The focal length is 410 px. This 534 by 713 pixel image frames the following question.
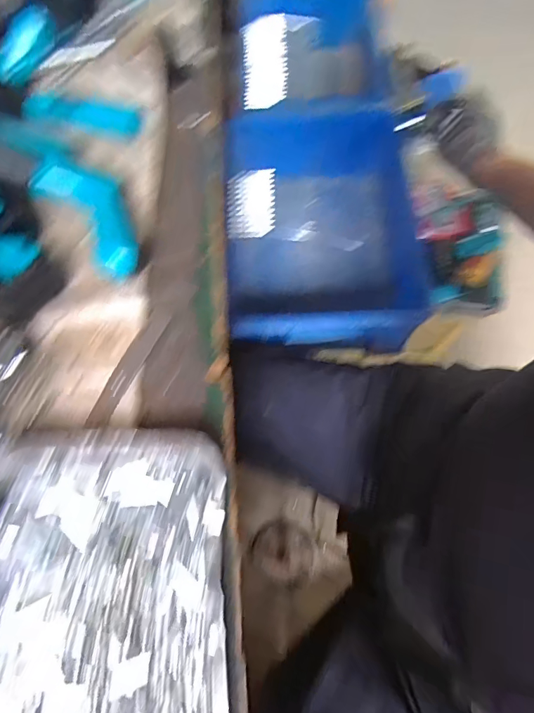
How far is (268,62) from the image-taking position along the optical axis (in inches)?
34.12

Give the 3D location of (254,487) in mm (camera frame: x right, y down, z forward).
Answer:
(-26, 274, 867)

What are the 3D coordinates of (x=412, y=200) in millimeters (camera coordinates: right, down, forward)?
(255, -274, 728)

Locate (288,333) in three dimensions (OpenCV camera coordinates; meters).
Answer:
(0.031, -0.033, 0.590)

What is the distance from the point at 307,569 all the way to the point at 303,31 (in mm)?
1093

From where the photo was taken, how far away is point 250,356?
24.38 inches

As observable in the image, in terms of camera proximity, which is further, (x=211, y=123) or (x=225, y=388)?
(x=211, y=123)

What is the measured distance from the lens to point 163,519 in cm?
31.5

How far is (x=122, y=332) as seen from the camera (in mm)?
383

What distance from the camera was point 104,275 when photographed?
0.395 meters

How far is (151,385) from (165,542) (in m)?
0.129

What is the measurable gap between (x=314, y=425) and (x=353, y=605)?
0.197m

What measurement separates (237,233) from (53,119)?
1.245 feet

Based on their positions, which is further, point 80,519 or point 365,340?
point 365,340

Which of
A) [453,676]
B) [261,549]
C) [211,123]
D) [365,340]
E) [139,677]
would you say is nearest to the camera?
[139,677]

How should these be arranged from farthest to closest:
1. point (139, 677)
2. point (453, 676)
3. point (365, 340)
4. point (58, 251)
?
point (365, 340) > point (58, 251) > point (453, 676) > point (139, 677)

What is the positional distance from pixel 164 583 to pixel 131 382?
162 mm

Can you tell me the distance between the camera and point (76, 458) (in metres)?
0.325

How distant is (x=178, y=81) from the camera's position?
0.487m

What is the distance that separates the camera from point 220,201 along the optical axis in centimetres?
44.8

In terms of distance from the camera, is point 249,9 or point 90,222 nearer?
point 90,222

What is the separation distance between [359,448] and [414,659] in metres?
0.199

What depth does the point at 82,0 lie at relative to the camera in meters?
0.522
